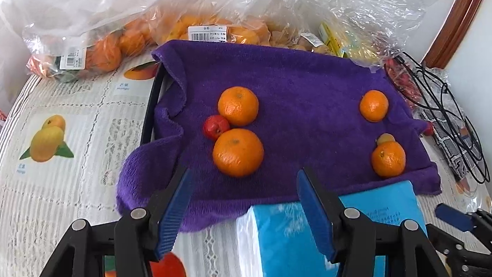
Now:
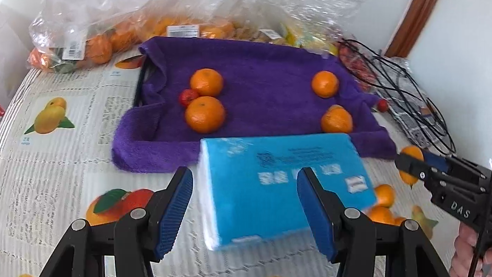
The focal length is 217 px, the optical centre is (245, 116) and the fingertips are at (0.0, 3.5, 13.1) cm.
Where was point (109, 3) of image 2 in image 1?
[108, 2]
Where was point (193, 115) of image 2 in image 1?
[224, 155]
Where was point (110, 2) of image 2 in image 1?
[109, 1]
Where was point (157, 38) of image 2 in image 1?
[175, 42]
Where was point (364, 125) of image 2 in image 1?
[415, 159]
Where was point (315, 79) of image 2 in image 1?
[364, 100]
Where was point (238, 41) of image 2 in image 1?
[274, 48]
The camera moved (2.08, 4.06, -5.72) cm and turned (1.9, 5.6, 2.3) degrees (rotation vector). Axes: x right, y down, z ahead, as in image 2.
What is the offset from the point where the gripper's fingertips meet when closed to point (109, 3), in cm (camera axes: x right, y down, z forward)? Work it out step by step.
In image 1: (108, 2)
Lens distortion: too large to triangulate
Estimated depth: about 19.5 cm
Right of the camera: about -16.3 cm
Down from the camera: about -13.5 cm
From the fingertips = (right, down, depth) - fingertips = (-16.3, -13.5, 19.5) - (0.0, 3.5, 13.1) = (-16.3, -17.0, 6.4) cm
Is that point where the fingertips would close? no
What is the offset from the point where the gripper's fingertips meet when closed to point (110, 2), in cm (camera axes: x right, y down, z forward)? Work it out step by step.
In image 1: (109, 1)
Lens distortion: too large to triangulate
Estimated depth: about 19.5 cm
Right of the camera: about -16.2 cm
Down from the camera: about -13.6 cm
From the fingertips = (right, down, depth) - fingertips = (-16.2, -13.6, 19.5) - (0.0, 3.5, 13.1) = (-16.2, -17.1, 6.4) cm
Is that point where the fingertips would close? no
